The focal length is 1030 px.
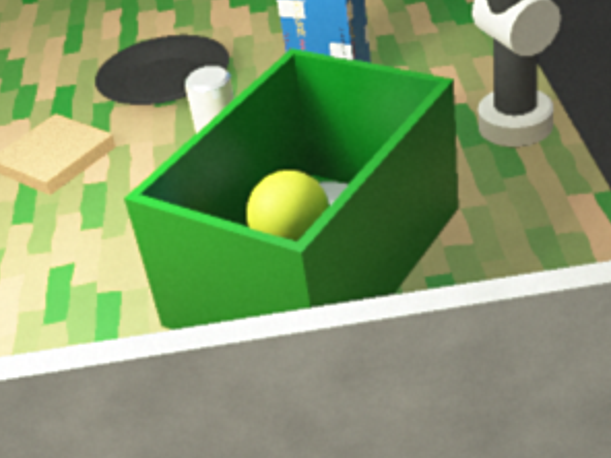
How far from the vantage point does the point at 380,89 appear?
111.3 cm

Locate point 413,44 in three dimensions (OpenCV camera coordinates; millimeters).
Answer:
(154, -263, 1475)

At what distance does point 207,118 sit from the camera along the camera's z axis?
1213 millimetres

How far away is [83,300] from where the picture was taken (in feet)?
3.698

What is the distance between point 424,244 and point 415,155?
4.69 inches

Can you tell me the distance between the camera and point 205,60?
4.920ft

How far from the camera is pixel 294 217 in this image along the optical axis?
3.111 feet

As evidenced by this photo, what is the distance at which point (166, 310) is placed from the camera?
1.054 meters

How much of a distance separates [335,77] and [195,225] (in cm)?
29.1

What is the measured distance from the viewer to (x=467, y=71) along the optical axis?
1400 mm

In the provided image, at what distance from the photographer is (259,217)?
958mm

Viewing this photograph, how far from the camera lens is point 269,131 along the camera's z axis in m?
1.146

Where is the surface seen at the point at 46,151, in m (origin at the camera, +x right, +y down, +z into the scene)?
(-0.338, -0.101, 1.334)

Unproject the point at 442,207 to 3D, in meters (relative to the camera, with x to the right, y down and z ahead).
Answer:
(0.149, -0.024, 1.128)
